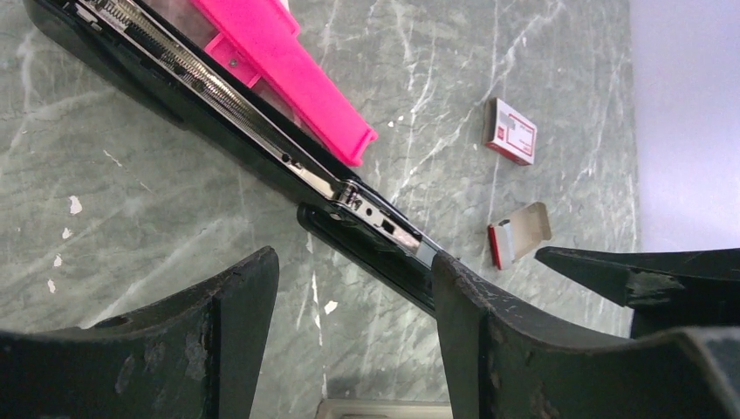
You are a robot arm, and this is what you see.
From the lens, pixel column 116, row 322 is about 8 centimeters away.
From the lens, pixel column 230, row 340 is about 10 centimeters away.
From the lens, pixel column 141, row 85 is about 16 centimeters away.
